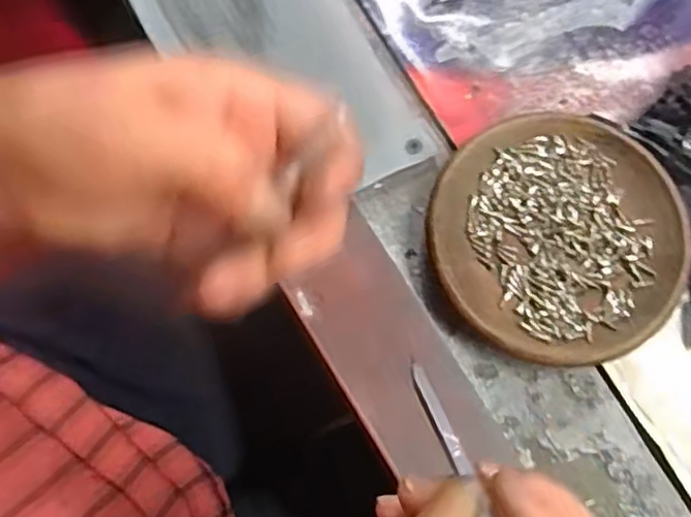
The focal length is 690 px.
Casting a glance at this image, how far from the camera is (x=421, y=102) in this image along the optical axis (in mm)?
342

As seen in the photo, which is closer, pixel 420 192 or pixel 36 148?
pixel 36 148

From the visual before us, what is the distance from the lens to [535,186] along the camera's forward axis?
0.319m

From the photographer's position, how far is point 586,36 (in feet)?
1.130

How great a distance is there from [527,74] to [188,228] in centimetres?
19.3

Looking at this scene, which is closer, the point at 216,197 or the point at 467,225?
the point at 216,197

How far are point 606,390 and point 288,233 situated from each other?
0.571 ft

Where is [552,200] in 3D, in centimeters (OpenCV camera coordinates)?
(9.6, -2.7, 31.9)

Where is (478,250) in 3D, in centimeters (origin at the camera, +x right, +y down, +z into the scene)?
(6.1, -0.4, 31.5)

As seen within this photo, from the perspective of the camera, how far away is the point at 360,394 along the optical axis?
1.039ft

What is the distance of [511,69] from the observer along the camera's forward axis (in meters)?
0.343

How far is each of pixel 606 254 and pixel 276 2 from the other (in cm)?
20.4

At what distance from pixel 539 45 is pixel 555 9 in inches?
0.92

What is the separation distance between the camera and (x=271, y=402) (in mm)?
460

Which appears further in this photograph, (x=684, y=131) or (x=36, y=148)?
(x=684, y=131)

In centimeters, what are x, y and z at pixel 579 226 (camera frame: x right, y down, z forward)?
(10.9, -1.5, 31.8)

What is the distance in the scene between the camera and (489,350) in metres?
0.314

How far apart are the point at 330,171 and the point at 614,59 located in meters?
0.193

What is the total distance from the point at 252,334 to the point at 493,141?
0.740 feet

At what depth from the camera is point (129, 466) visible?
1.196 feet

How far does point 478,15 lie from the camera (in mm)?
351
